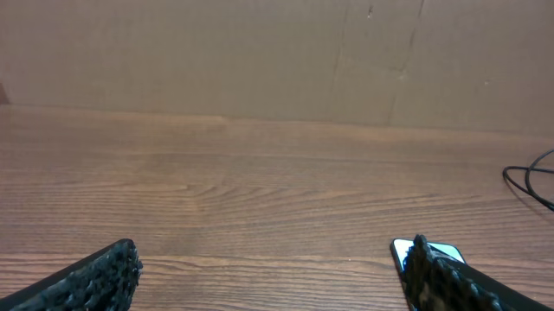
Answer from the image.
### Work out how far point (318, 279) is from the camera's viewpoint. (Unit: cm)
~27.9cm

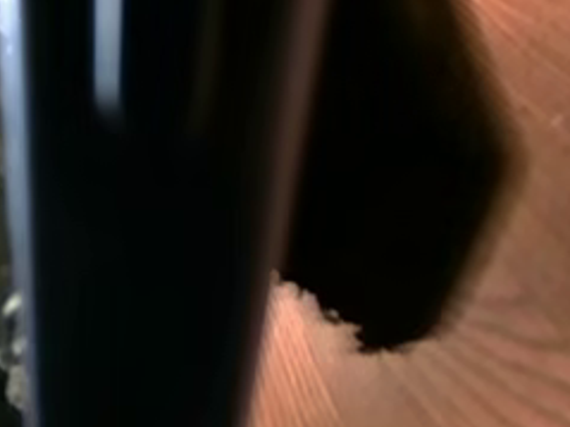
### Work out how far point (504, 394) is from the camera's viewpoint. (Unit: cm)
~36.5cm

